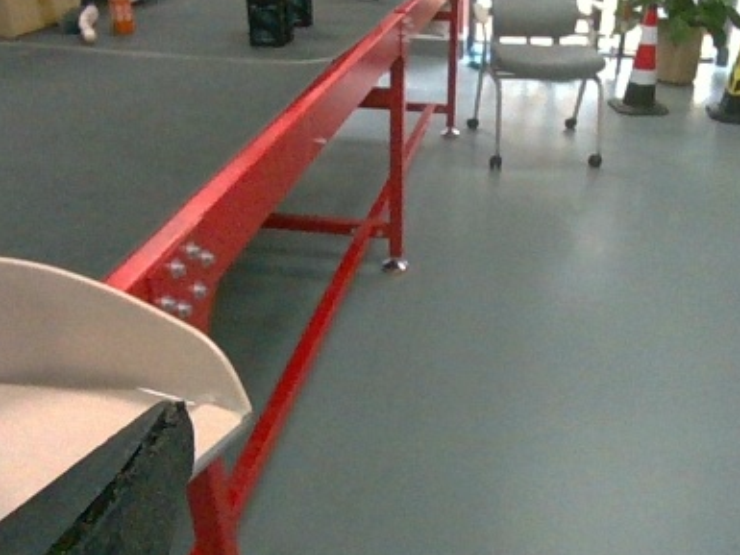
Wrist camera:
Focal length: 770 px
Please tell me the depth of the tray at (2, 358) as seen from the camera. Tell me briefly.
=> Looks like 350 mm.
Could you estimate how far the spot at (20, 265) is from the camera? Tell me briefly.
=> Roughly 342 mm.
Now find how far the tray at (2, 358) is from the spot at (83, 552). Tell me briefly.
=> That's roughly 306 mm.
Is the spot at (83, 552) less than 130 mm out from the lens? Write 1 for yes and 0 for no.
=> 1
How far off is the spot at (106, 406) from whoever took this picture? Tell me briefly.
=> 336 mm from the camera.
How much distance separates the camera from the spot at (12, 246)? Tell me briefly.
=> Maybe 873 mm.
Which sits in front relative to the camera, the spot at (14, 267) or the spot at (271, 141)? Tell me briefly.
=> That would be the spot at (14, 267).
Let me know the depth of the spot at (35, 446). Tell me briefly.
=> Depth: 320 mm.
